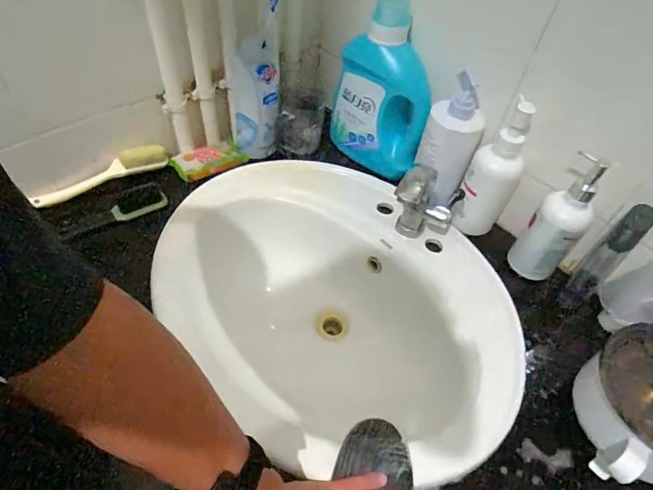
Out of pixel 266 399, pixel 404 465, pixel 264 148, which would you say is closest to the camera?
pixel 404 465

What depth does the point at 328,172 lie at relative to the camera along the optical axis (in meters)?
0.748

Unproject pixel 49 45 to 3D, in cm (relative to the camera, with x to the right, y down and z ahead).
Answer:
(-39.6, -28.6, 62.1)

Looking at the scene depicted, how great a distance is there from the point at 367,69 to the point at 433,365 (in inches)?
18.18

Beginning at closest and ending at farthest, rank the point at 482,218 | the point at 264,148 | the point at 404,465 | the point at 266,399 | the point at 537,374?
the point at 404,465 < the point at 266,399 < the point at 537,374 < the point at 482,218 < the point at 264,148

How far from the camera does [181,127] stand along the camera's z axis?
0.723 m

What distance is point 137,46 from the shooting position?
64.5cm

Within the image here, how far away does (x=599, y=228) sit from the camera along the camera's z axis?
594mm

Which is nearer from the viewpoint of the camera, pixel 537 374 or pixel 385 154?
pixel 537 374

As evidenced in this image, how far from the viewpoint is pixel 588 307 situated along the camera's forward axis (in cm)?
62.1

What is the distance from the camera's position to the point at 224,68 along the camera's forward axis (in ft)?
2.339

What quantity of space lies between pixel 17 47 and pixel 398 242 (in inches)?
24.07

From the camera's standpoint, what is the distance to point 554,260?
614mm

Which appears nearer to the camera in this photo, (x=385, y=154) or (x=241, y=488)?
(x=241, y=488)

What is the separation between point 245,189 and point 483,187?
37.0 cm

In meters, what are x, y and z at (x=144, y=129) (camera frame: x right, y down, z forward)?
(-0.294, -0.186, 0.701)

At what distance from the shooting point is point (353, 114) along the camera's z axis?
74.8 centimetres

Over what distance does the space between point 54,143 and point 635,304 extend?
850mm

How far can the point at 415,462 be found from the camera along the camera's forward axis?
473 millimetres

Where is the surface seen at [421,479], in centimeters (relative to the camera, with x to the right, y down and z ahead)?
(10.2, 25.0, 46.4)

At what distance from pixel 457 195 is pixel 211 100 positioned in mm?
433

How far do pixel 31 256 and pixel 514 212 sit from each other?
64.1cm

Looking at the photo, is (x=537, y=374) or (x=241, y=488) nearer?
(x=241, y=488)
